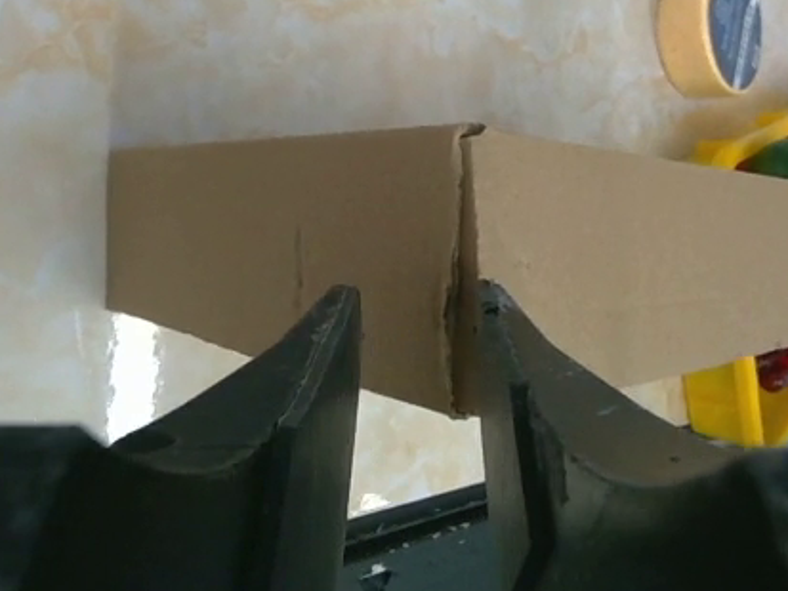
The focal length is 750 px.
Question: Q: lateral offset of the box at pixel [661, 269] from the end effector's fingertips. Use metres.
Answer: right by 0.066 m

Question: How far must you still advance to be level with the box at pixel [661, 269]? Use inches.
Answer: 1.4 in

